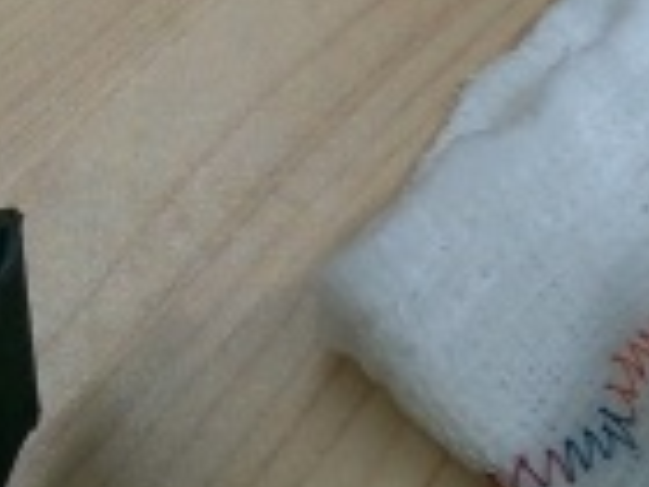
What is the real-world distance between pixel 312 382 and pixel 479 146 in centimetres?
3.3

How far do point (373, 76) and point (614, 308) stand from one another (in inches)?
1.88

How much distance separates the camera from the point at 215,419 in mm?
113

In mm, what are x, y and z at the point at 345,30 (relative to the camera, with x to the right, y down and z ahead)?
(3, -28, 138)

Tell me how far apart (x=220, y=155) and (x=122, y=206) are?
0.014 metres

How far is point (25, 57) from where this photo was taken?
0.432 feet

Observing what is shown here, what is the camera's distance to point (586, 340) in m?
0.102

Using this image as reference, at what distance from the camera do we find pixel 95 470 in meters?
0.109

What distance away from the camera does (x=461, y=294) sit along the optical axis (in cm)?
10.2

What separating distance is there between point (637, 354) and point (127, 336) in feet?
0.185

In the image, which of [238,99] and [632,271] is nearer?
[632,271]

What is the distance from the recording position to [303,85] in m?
0.133

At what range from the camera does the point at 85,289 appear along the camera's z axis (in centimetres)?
11.8

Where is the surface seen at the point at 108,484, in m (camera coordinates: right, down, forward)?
(-0.024, 0.026, 0.108)

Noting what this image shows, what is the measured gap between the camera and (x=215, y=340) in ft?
0.383

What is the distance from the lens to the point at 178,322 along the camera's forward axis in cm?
11.7

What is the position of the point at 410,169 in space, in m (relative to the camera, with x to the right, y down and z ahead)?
(0.011, -0.009, 0.129)

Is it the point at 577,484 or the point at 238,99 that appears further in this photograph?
the point at 238,99
